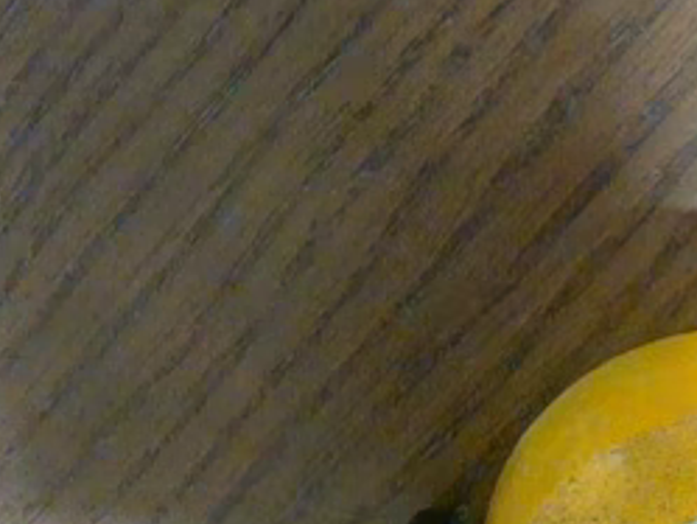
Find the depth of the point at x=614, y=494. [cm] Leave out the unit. 7.5
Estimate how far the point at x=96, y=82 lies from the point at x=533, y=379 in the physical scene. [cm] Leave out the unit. 5.1
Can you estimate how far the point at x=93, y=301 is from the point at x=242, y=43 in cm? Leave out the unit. 3.0
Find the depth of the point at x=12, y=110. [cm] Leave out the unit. 9.5
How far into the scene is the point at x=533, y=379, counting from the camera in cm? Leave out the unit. 9.2
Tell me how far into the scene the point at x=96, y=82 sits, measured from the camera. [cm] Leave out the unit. 9.3
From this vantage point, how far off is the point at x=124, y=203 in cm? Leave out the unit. 9.5
